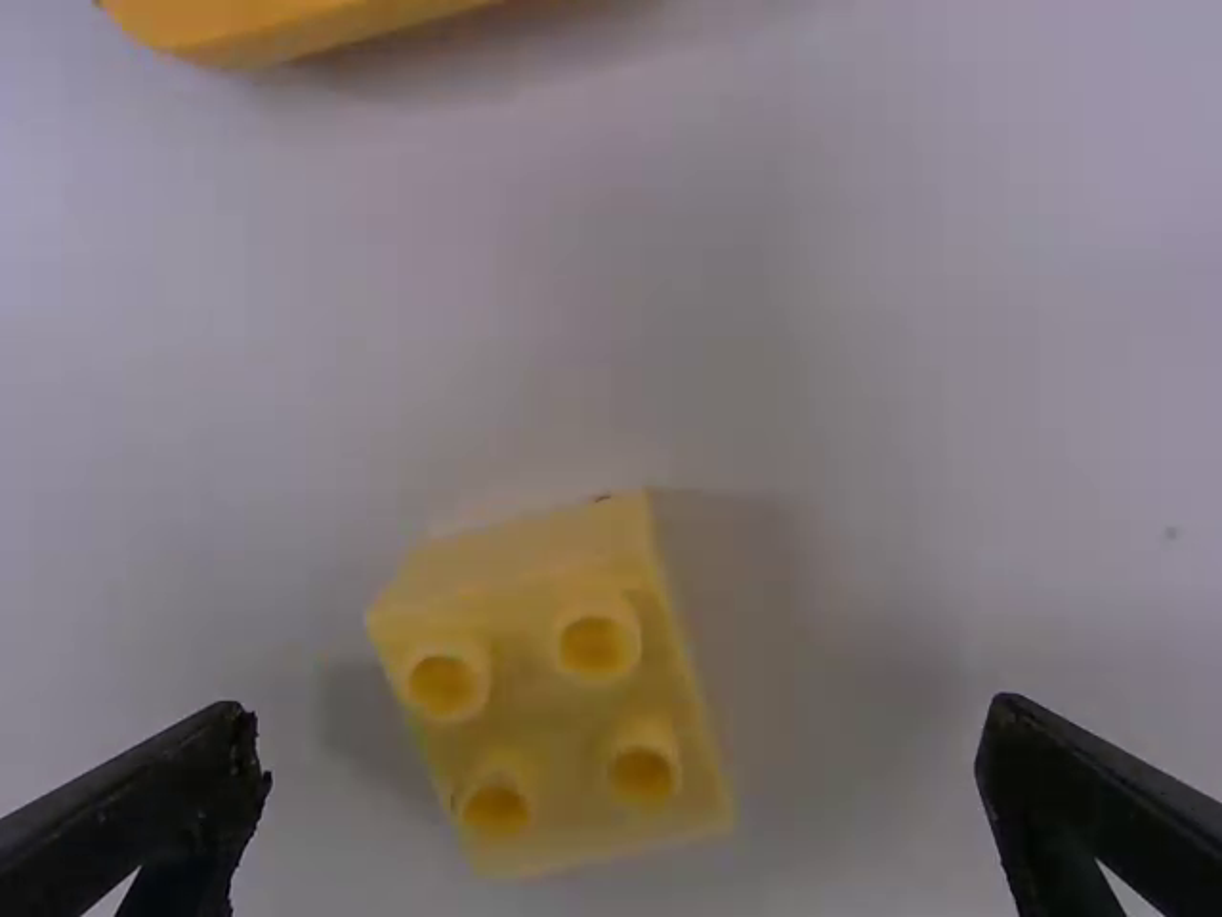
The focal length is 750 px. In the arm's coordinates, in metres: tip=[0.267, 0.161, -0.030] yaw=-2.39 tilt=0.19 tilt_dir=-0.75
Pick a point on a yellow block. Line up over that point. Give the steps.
Yellow block: at (218, 33)
Spot straight below the gripper: (618, 741)
Error right in the image ≈ -0.034 m
Error up in the image ≈ 0.078 m
Image right, in the arm's axes = (cos(yaw), sin(yaw)) = (cos(-2.39), sin(-2.39)) = (-0.731, -0.683)
Image up, in the arm's axes = (-sin(yaw), cos(yaw)) = (0.683, -0.731)
Move = error right * image right + error up * image up = -0.034 * (-0.731, -0.683) + 0.078 * (0.683, -0.731) = (0.078, -0.034) m
Goal = tip + move = (0.267, 0.161) + (0.078, -0.034) = (0.345, 0.127) m
Distance to move = sqrt(0.078^2 + (-0.034)^2) = 0.085 m
Already lined up (within 0.02 m)? 0.085 >= 0.02, so no
